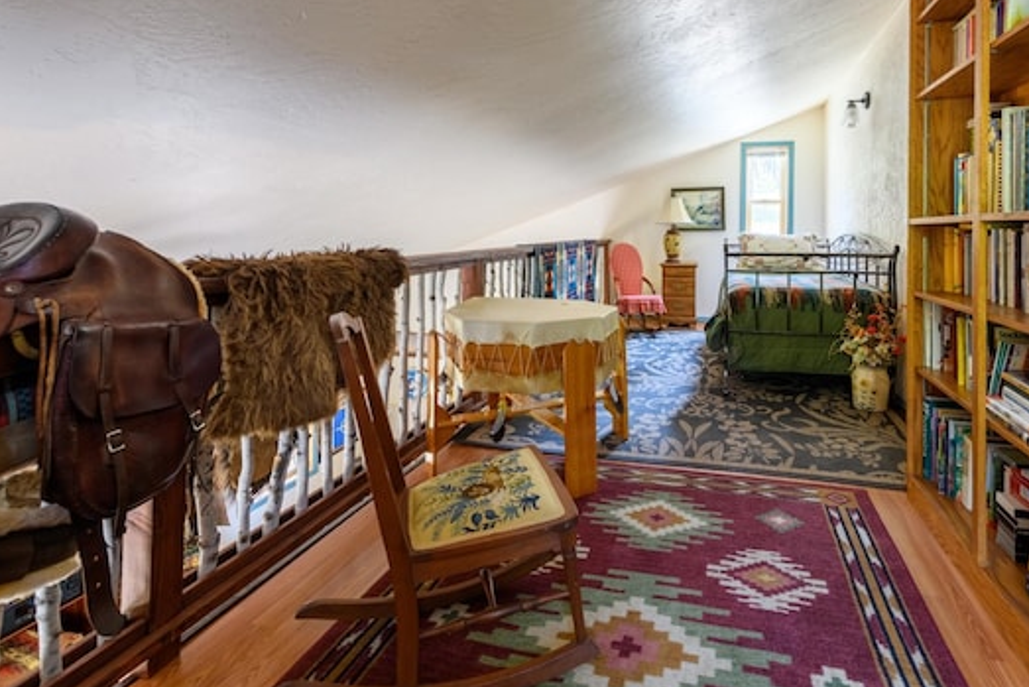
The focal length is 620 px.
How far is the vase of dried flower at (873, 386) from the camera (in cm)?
351.6
